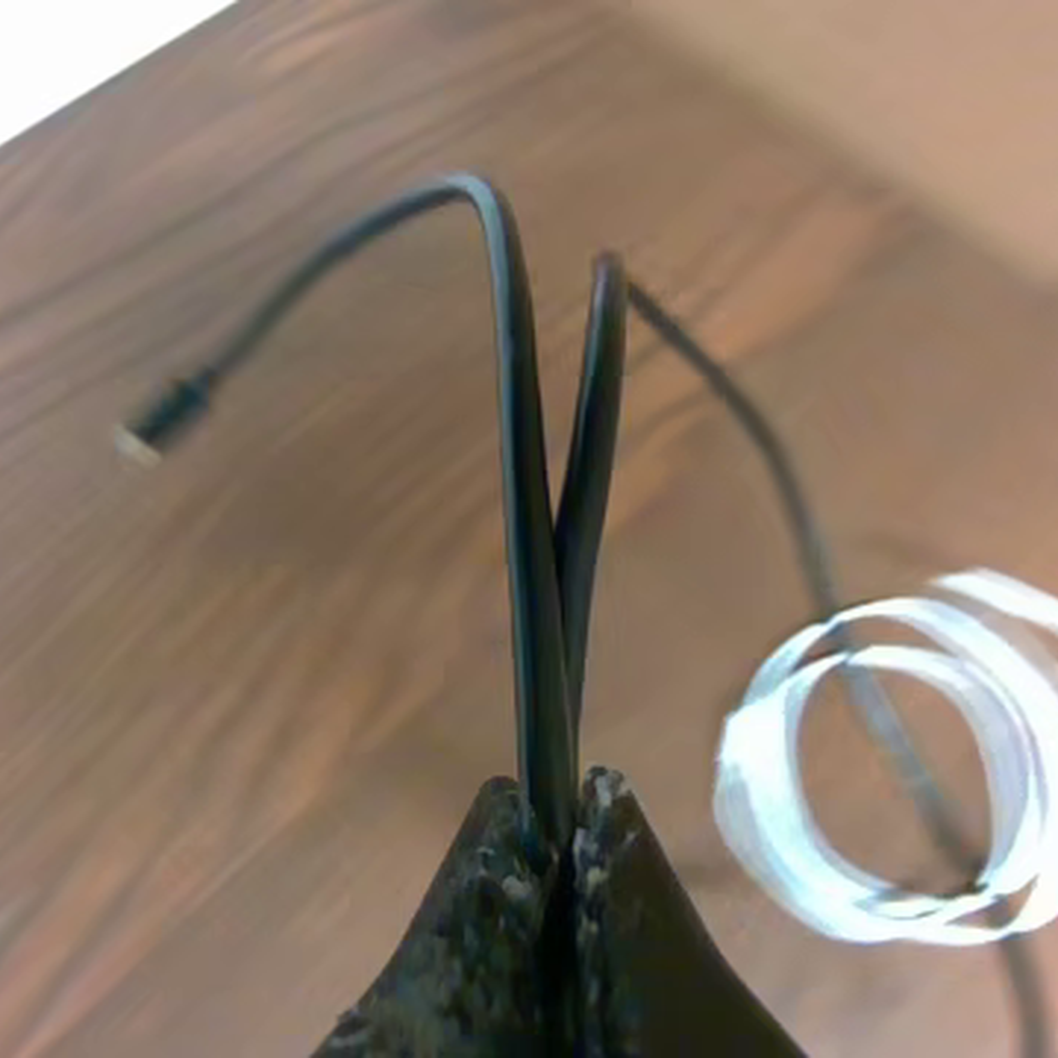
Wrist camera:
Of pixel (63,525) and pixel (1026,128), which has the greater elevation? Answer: Pixel (1026,128).
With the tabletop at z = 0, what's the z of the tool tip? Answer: 242 mm.
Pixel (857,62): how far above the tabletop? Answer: 36 mm.
